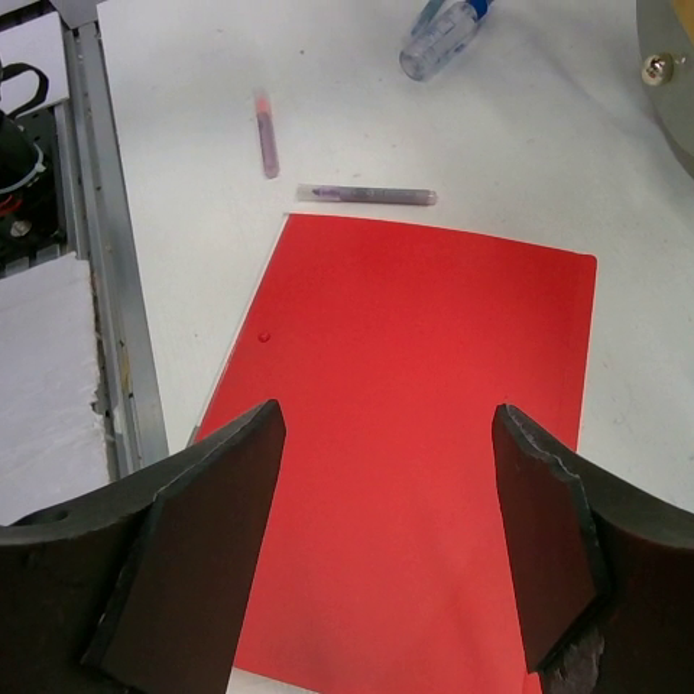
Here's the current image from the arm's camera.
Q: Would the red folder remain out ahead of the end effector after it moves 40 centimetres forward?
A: no
